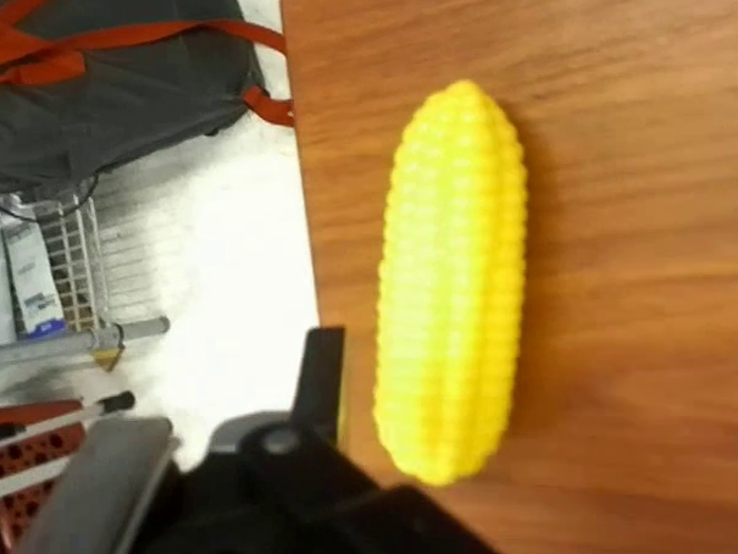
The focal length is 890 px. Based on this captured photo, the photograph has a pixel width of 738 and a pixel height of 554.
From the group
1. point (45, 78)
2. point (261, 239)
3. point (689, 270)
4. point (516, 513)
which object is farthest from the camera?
point (261, 239)

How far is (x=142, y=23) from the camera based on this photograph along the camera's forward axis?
1.117 metres

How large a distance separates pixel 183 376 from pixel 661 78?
3.889 ft

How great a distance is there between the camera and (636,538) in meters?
0.206

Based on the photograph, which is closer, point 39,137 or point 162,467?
point 162,467

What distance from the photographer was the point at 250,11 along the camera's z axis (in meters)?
1.204

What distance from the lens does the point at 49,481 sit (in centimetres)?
126.3

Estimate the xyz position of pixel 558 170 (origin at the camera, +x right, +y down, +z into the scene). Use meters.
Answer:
(0.044, -0.025, 0.207)

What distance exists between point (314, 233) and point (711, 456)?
0.117 metres

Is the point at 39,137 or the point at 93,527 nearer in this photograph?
the point at 93,527

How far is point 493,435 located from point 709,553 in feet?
0.177

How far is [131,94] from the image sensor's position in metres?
1.113

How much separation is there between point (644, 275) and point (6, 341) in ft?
3.762

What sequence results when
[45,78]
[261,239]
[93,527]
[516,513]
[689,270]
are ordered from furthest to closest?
1. [261,239]
2. [45,78]
3. [516,513]
4. [689,270]
5. [93,527]

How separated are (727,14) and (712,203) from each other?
0.039 meters

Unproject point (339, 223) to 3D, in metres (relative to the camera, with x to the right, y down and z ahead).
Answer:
(-0.008, -0.014, 0.243)

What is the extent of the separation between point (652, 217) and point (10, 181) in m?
1.072

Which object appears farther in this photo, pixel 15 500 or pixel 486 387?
pixel 15 500

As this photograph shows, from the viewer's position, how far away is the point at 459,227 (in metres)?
0.193

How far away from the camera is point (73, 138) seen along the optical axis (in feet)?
3.615

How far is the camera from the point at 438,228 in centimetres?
19.5

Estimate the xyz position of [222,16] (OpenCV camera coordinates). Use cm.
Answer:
(-19.0, -34.0, 117.4)

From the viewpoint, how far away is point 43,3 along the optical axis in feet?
3.572
